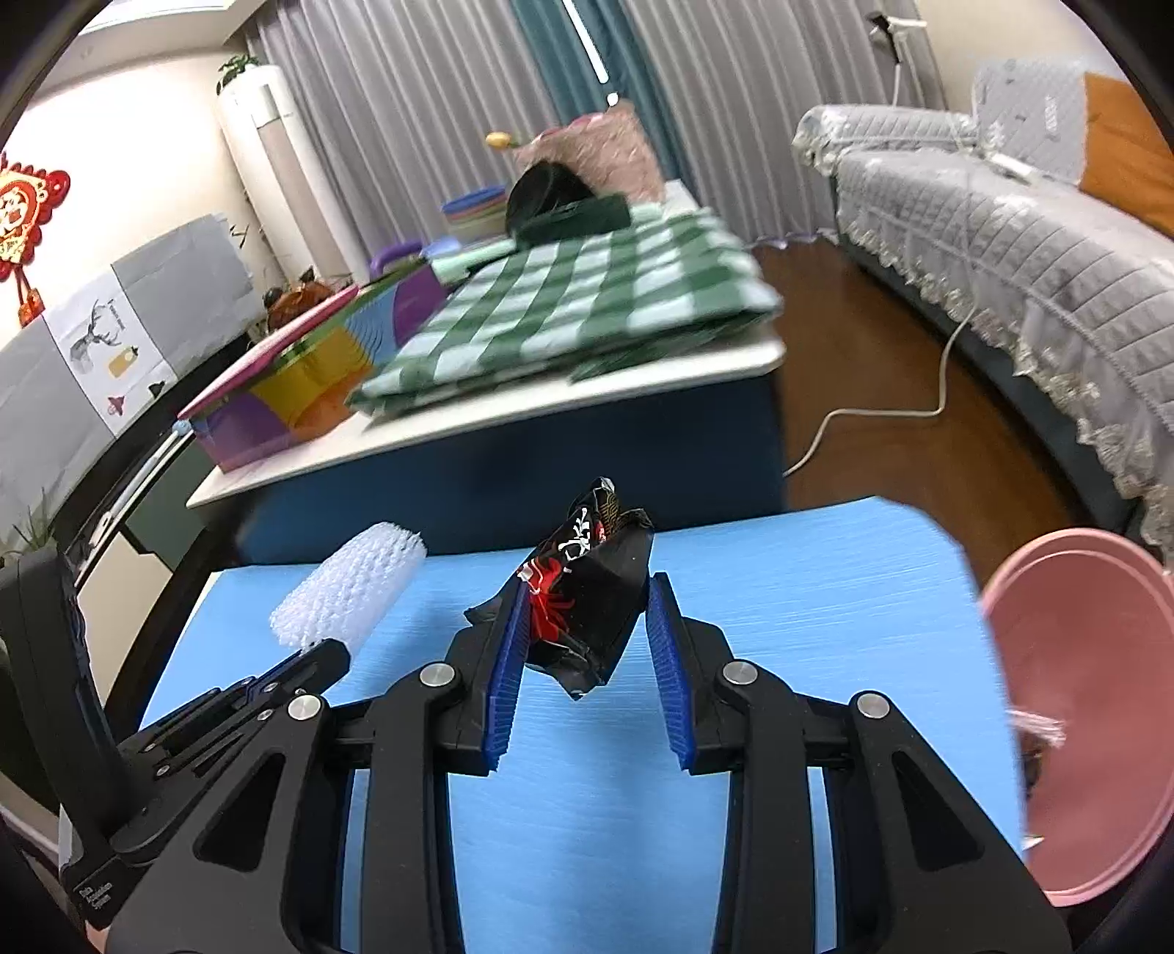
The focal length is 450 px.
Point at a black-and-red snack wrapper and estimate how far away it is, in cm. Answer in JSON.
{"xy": [585, 574], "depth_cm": 11.9}
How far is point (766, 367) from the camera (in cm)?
18.8
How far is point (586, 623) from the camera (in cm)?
11.7
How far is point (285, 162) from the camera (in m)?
1.216
